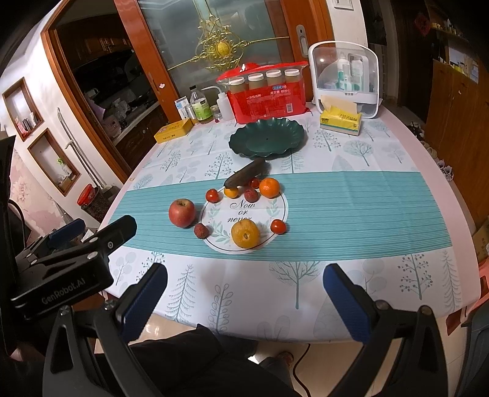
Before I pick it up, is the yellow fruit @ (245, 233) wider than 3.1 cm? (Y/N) Y.
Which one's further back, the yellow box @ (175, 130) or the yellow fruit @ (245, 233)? The yellow box.
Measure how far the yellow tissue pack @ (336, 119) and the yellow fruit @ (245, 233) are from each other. About 46.9 cm.
